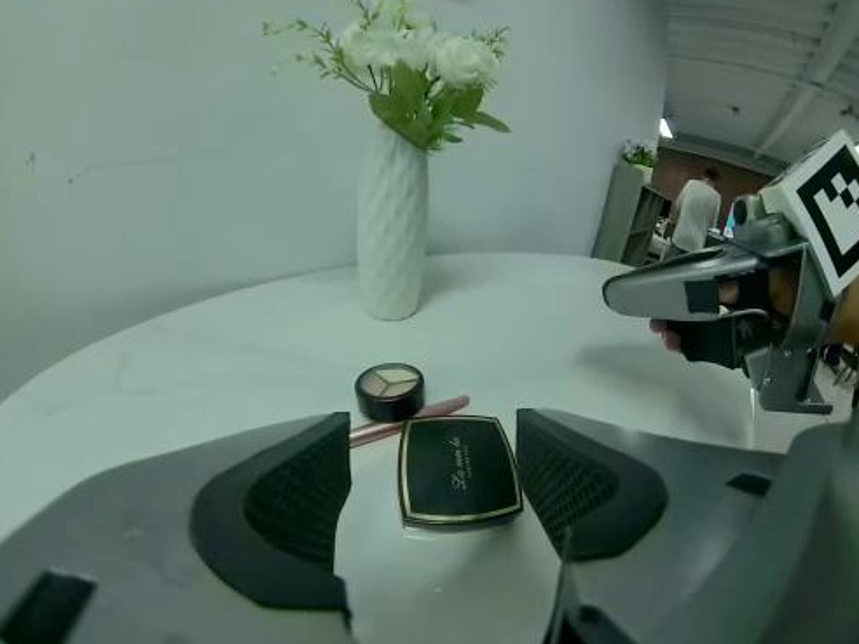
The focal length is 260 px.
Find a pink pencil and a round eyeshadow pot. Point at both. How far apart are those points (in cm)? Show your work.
Pink pencil: at (453, 405), depth ~ 18.4 cm
Round eyeshadow pot: at (390, 390), depth ~ 16.9 cm
Difference in the image plane ~ 4.7 cm
Depth difference = 18.4 - 16.9 = 1.5 cm
Straight-line distance = sqrt(difference in the image plane**2 + depth difference**2) = sqrt(4.7**2 + 1.5**2) = 4.9 cm
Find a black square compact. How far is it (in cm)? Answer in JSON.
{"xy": [460, 470], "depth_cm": 12.7}
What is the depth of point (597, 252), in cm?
105.4
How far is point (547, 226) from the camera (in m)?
0.733
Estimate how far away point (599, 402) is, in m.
0.192
